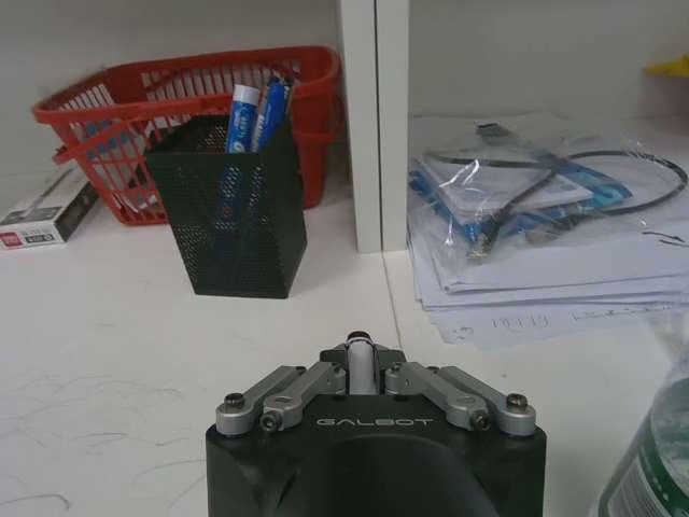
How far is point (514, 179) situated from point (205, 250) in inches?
9.33

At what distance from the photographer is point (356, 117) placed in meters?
0.27

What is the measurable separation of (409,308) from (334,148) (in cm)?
25.6

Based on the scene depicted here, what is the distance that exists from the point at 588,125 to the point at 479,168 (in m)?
0.25

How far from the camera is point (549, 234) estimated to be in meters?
0.30

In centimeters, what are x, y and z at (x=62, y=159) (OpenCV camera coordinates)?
(-22.7, -8.3, 34.2)

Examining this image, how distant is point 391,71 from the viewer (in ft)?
0.84

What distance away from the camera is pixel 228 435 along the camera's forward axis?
4.74 inches

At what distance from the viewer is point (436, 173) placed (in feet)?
1.10

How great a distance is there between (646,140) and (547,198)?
0.26 meters

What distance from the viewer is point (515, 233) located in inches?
11.87

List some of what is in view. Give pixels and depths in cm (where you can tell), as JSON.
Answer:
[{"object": "black mesh pen holder", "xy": [239, 221]}, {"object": "slim pale pen", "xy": [363, 357], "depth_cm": 19.7}, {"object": "green bottle", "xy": [651, 469], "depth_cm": 11.7}]

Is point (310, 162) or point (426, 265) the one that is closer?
point (426, 265)

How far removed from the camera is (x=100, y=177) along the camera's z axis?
360mm

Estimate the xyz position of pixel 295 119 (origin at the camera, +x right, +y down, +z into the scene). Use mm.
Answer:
(-35, -113, 332)

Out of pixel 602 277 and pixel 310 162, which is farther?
pixel 310 162

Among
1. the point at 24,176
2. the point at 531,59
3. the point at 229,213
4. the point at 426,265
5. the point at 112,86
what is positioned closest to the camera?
the point at 229,213

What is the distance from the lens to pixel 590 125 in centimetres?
48.3
